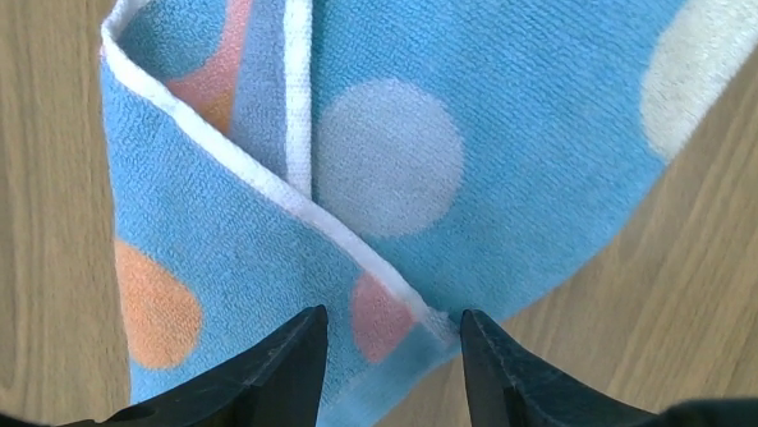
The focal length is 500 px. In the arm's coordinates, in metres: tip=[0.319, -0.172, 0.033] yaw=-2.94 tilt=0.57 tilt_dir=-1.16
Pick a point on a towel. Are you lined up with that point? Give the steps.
Towel: at (399, 139)
Spot straight below the gripper: (399, 302)
Offset right in the picture ~ 0.001 m
Offset up in the picture ~ 0.050 m
Picture right, in the arm's axes = (cos(yaw), sin(yaw)) = (cos(-2.94), sin(-2.94)) = (-0.980, -0.200)
Picture up, in the arm's axes = (-sin(yaw), cos(yaw)) = (0.200, -0.980)
Move = offset right * picture right + offset up * picture up = 0.001 * (-0.980, -0.200) + 0.050 * (0.200, -0.980) = (0.009, -0.049) m
Goal = tip + move = (0.319, -0.172) + (0.009, -0.049) = (0.328, -0.221) m
Distance to move = sqrt(0.009**2 + (-0.049)**2) = 0.050 m
Lined up (within 0.02 m)? 0.050 >= 0.02, so no
